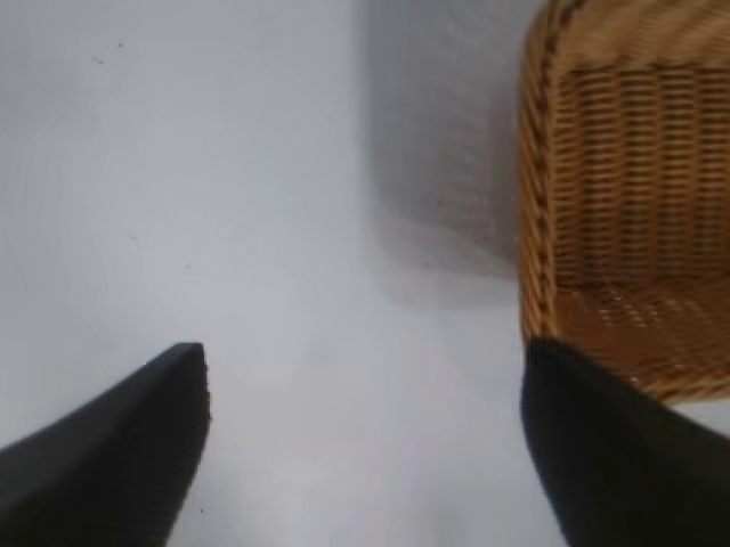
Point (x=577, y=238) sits 0.329 m from the camera.
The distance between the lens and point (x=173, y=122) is 0.314 m.
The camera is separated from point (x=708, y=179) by 0.328 m.
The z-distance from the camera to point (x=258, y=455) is 0.356 m.
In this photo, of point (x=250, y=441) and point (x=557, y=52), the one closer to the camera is point (x=557, y=52).
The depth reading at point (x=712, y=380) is 0.274 m.
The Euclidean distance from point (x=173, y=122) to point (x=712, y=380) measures 0.295 m.
